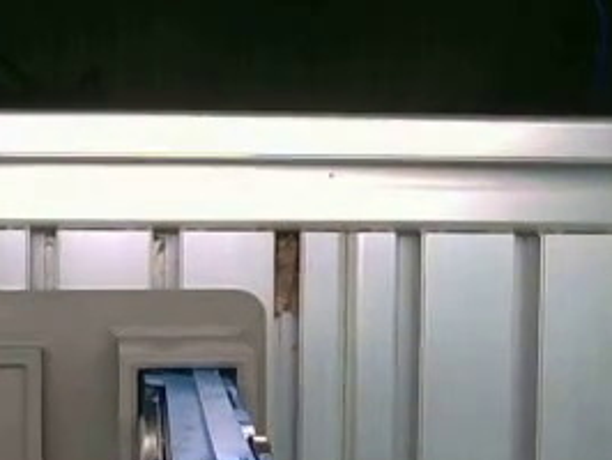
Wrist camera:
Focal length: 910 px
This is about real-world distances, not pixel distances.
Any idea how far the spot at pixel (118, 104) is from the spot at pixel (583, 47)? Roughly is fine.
Close to 59 centimeters.
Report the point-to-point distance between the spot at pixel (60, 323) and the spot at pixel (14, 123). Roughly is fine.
Best guess: 7 centimeters.
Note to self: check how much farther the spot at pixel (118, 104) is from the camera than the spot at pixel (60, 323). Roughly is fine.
Depth difference is 82 centimeters.
